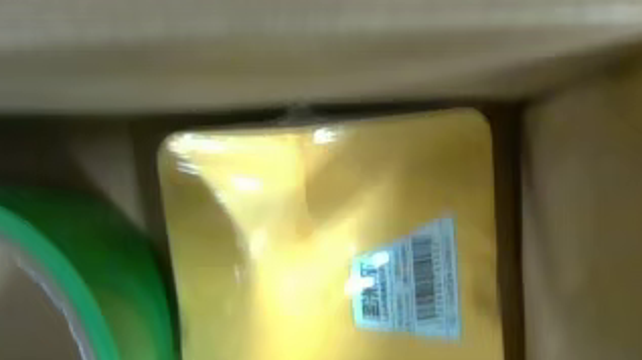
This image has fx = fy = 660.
I want the one farther from the camera, the box seen at column 634, row 263 or the green tape roll seen at column 128, row 326.
Answer: green tape roll
how far is the spot at pixel column 596, row 276 from the green tape roll seen at column 128, row 326 in real life
Answer in cm. Leave out the unit.
Answer: 9.6
For this image, is the camera closer to the spot at pixel column 626, row 322 or not, when compared with the spot at pixel column 136, row 201?
Answer: yep
Guess how far the yellow packet seen at column 343, row 294 is from the lens. Answer in cm. Leave out the unit.
Answer: 15.7
what depth is the spot at pixel column 21, row 148 at
Answer in cm. Leave out the unit.
Answer: 17.9
Distance between the yellow packet seen at column 343, row 294 and the box seen at column 634, row 263 please
Answer in cm. Leave out the unit.
Answer: 6.8
